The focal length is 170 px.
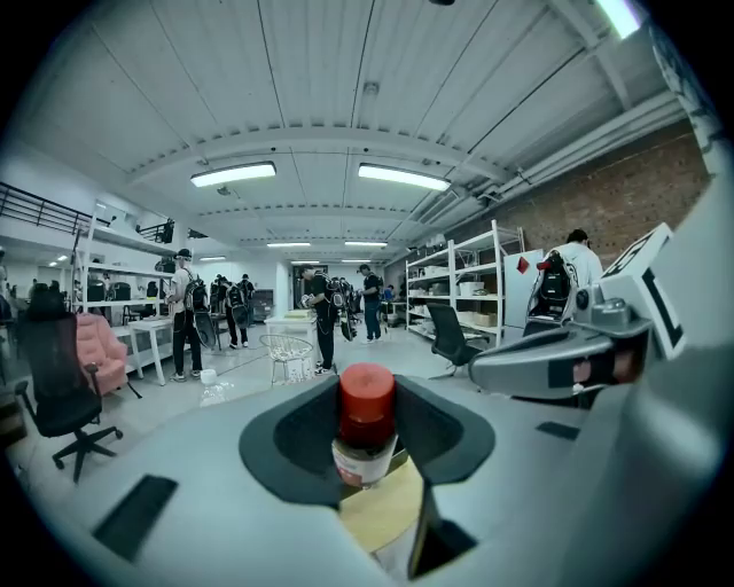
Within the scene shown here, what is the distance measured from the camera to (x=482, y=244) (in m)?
2.442

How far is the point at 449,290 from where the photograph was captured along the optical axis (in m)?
3.274

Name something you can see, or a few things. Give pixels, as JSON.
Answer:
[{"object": "small bottle", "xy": [365, 431]}]

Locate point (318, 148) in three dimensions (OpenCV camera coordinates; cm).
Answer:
(-59.6, -181.7, 175.2)

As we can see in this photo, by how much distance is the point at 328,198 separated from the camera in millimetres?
3012

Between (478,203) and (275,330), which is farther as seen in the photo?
(478,203)

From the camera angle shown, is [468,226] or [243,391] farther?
[468,226]

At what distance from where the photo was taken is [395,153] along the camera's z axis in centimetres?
186.6

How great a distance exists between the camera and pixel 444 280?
3.767 meters

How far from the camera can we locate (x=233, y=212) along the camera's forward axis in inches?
118.39

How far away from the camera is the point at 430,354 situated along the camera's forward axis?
2.883 m

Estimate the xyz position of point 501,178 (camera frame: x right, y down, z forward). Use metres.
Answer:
(1.938, -1.645, 1.816)

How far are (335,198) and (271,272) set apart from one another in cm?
285.7

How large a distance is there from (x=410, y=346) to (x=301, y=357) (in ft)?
7.821

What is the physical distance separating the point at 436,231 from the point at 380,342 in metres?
3.157

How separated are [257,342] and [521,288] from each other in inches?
182.89

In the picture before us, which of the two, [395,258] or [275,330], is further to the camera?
[395,258]

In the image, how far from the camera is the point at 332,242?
4716 millimetres
